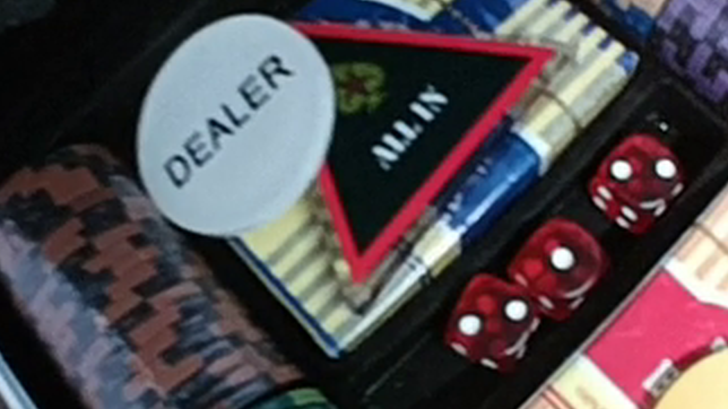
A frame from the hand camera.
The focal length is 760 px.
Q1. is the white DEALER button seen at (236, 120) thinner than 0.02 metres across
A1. nope

